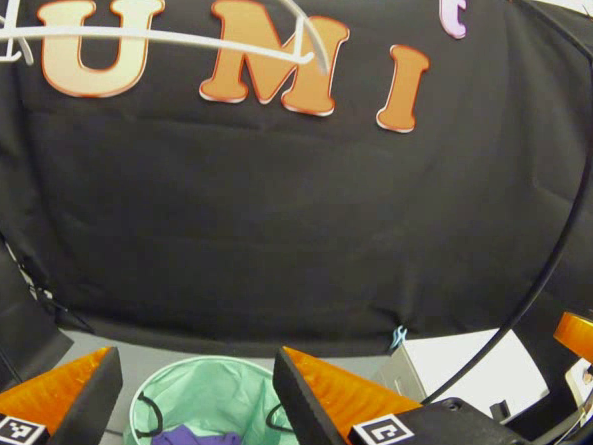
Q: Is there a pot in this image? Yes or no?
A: No
